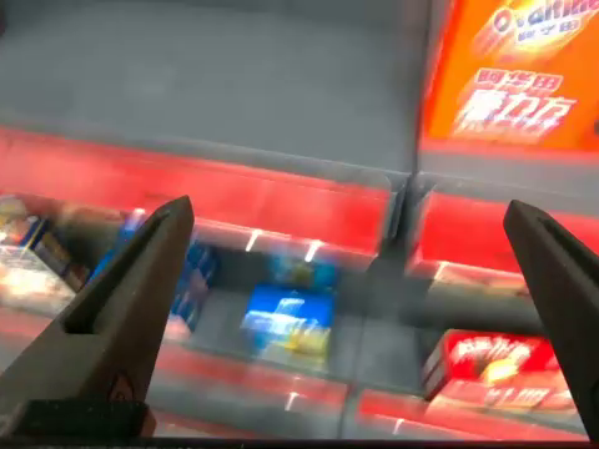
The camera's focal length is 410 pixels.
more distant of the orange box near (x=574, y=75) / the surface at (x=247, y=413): The surface at (x=247, y=413)
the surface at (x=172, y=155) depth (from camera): 231 mm
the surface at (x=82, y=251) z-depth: 640 mm
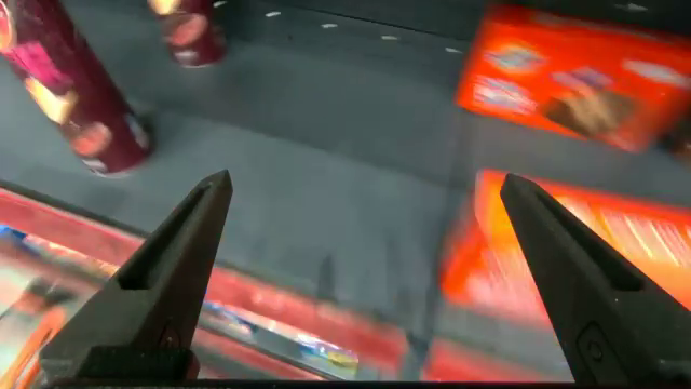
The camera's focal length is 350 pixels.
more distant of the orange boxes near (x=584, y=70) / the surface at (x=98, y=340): The orange boxes near (x=584, y=70)
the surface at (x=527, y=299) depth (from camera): 249 mm
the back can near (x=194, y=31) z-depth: 411 mm
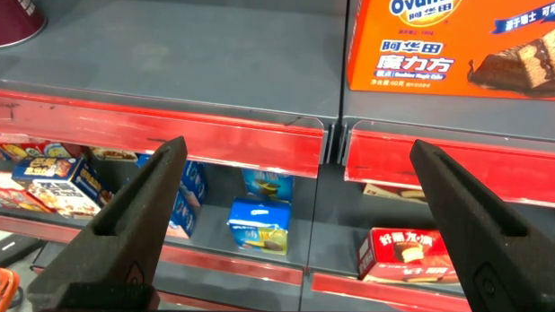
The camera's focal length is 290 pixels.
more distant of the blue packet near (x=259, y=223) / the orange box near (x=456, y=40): The blue packet
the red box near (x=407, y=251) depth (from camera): 480 mm
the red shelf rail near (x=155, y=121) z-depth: 231 mm
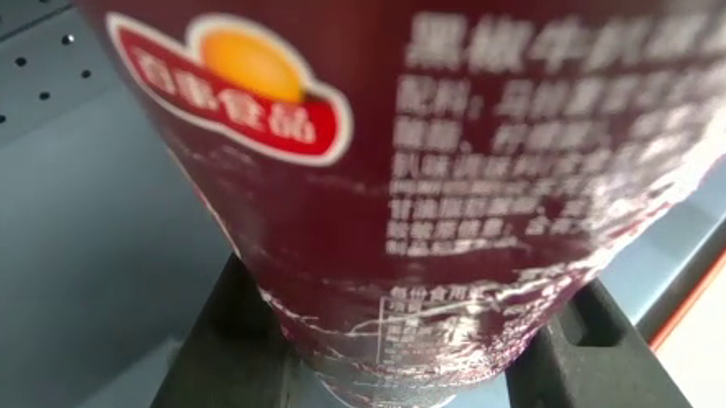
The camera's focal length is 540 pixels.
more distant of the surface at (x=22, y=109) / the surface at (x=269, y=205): The surface at (x=22, y=109)
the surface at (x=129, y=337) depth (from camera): 232 mm
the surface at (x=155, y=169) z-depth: 279 mm
